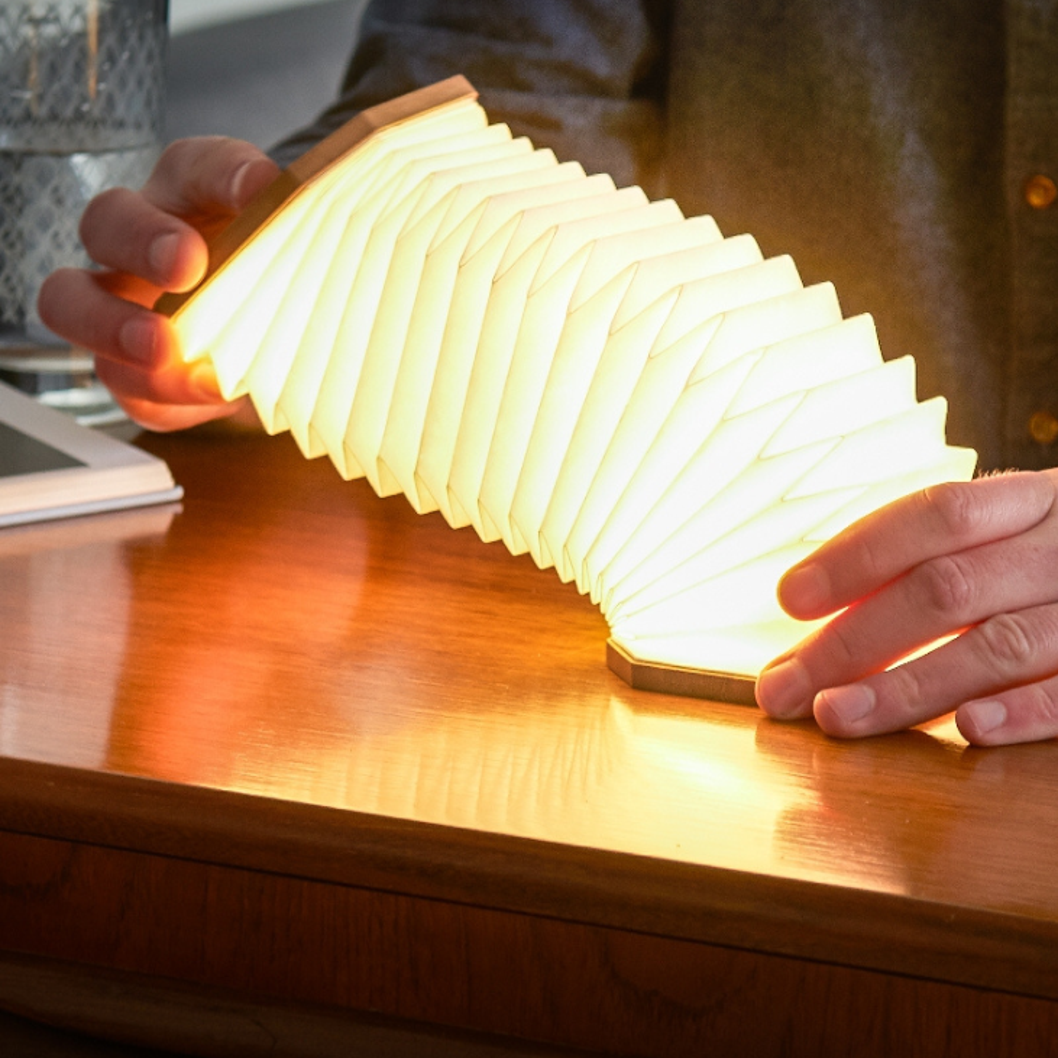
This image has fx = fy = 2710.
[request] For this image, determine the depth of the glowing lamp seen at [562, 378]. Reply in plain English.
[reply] Looks like 64.1 centimetres.
